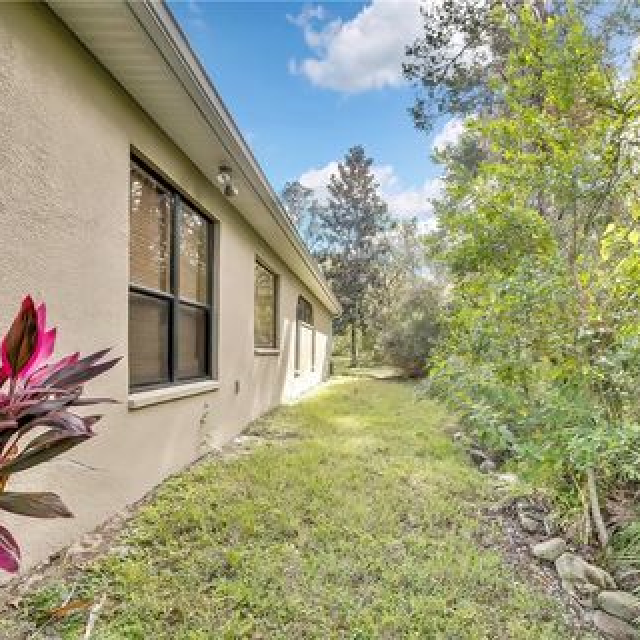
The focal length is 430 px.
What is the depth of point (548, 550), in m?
3.003
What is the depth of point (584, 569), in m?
2.736
